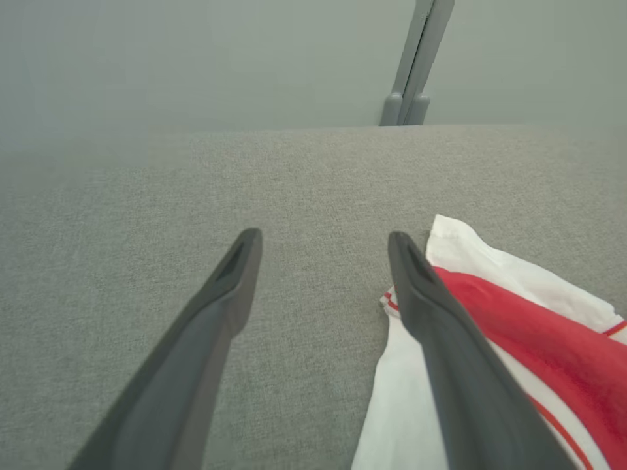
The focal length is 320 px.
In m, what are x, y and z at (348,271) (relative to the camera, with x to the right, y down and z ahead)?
(0.025, 0.026, 0.229)

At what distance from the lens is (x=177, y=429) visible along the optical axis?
0.188 feet

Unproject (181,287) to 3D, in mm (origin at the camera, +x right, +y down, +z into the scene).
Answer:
(-87, 35, 212)

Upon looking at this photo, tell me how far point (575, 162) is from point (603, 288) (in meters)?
0.184

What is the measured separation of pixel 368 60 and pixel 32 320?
2.155ft

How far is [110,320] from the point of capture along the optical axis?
0.197 m

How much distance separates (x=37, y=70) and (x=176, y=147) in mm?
442

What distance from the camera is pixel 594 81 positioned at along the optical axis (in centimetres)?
75.0

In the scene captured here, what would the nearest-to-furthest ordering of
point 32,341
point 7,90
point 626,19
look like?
point 32,341, point 7,90, point 626,19

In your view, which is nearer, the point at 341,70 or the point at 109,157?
the point at 109,157

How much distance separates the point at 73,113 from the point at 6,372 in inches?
23.33

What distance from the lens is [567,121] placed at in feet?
2.761

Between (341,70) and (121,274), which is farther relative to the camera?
(341,70)

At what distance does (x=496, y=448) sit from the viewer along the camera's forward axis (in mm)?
49

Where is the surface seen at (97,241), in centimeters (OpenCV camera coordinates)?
(-15.8, 0.5, 23.2)

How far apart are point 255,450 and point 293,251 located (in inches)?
4.84

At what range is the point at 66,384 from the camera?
0.570ft

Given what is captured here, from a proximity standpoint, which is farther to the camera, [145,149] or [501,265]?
[145,149]

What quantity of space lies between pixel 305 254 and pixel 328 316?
50 millimetres

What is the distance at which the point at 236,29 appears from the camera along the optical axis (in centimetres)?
53.9

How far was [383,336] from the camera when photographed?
7.98 inches

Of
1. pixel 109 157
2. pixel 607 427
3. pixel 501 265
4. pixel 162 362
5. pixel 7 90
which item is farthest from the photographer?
pixel 7 90

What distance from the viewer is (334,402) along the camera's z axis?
0.586ft
